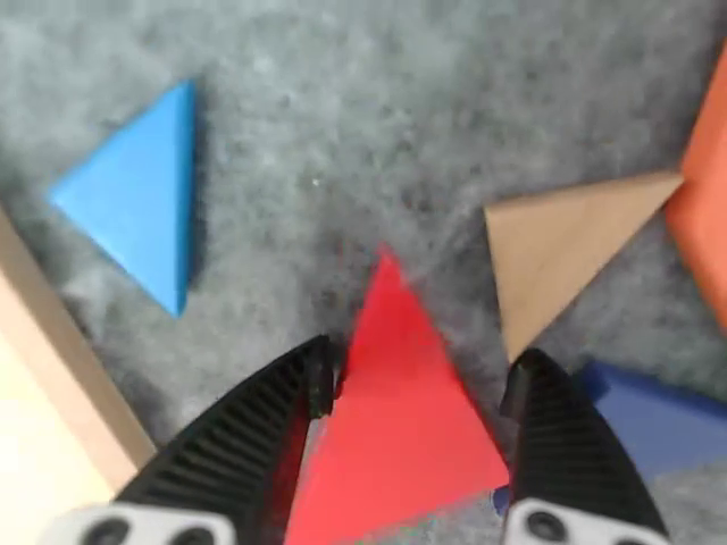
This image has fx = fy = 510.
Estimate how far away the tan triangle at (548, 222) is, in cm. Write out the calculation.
Physical size ≈ 2.1 cm
Endpoints: (521, 196), (599, 272)
Apparent size = √((599 - 521)² + (272 - 196)²) = 109 px
Distance from the camera = focal length × physical size / apparent size = 510 × 2.1 / 109 = 9.8 cm
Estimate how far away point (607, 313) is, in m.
0.113
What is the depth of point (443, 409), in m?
0.120
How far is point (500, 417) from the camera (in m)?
0.126
